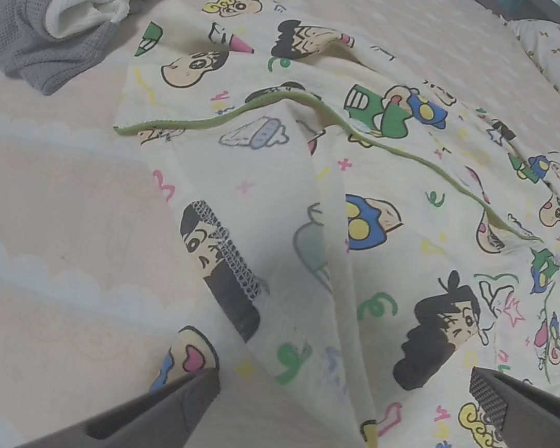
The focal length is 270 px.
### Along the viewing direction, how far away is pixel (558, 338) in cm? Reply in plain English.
Roughly 13.6 centimeters.

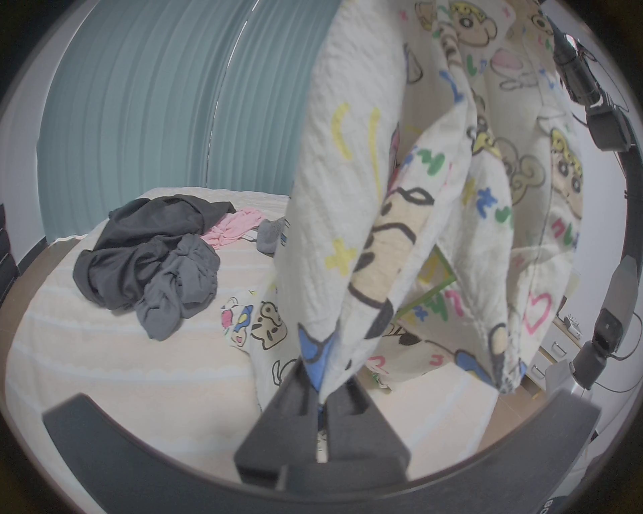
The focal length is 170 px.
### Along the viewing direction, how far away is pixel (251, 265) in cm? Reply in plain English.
Roughly 36.8 centimeters.

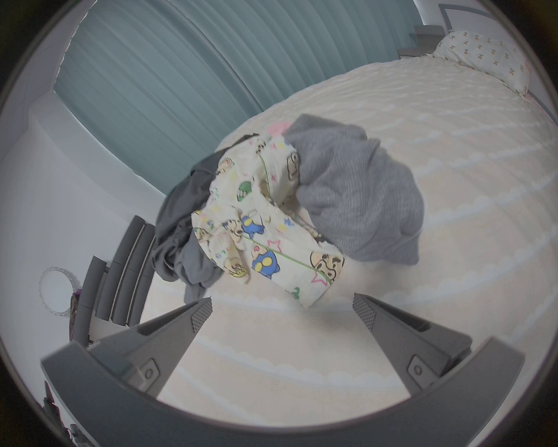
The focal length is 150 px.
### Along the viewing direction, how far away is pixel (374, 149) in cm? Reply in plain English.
Roughly 12.5 centimeters.

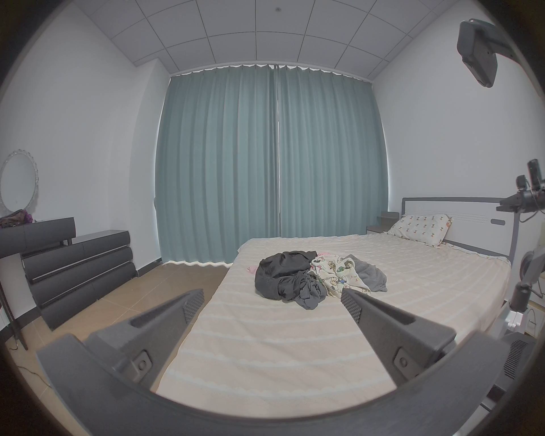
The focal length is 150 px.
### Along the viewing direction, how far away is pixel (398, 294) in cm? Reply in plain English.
Roughly 43.9 centimeters.

